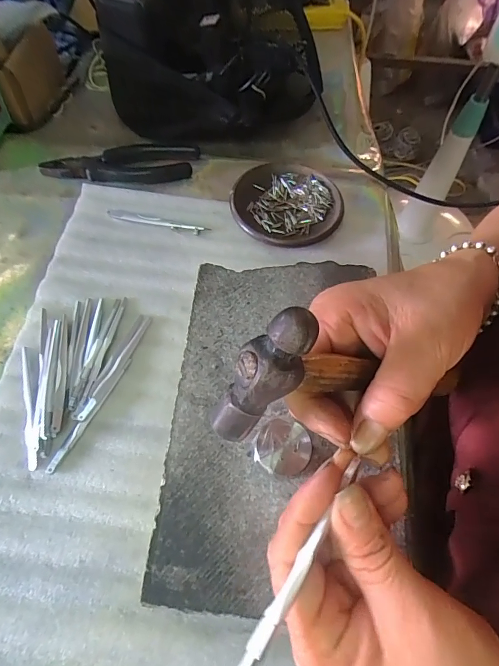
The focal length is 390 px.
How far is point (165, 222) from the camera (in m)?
0.393
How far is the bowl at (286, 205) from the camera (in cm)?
40.5
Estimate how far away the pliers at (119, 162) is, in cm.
42.2
